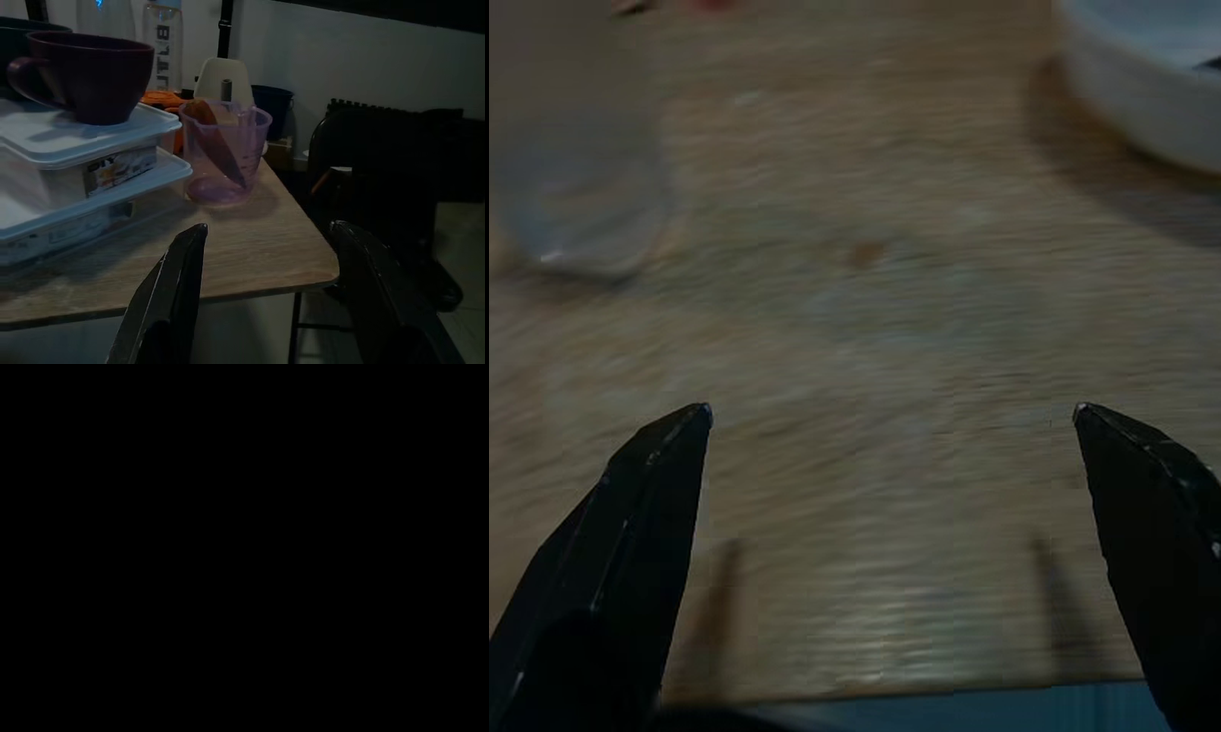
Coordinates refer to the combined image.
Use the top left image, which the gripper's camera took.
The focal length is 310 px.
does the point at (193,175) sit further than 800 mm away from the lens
No

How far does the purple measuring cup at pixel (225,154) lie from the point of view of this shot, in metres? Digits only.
0.336

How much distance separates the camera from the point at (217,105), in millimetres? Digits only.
386

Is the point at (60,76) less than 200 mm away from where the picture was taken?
No

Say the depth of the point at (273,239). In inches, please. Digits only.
12.9

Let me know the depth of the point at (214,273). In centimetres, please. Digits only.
27.2

